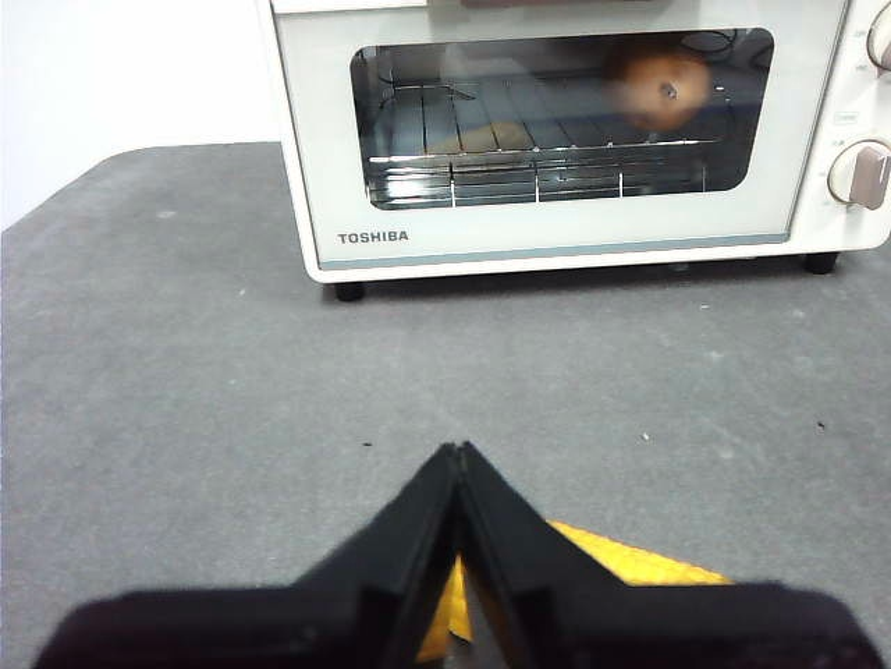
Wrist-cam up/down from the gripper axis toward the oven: up
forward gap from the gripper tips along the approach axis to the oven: 10.3 in
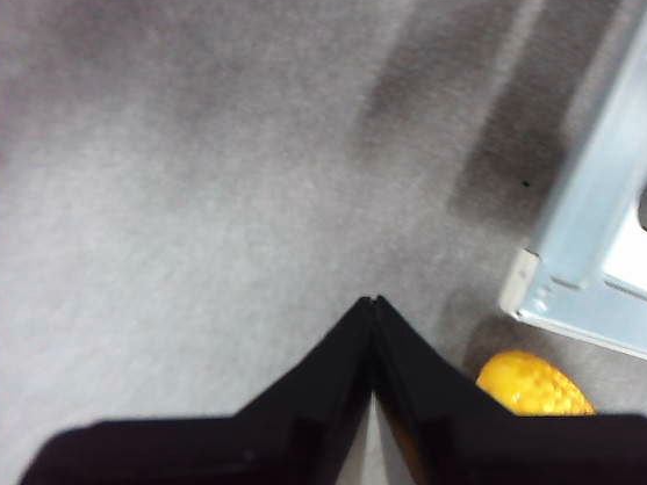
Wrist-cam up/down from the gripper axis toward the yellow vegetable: down
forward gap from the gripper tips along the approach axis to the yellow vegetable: 2.3 in
